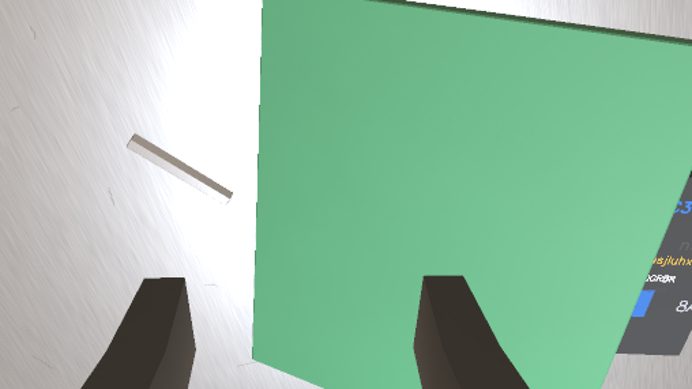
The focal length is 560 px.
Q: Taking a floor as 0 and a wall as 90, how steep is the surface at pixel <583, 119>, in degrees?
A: 26
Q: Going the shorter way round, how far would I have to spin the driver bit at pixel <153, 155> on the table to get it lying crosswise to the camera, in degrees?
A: 37
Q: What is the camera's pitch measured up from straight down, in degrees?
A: 28
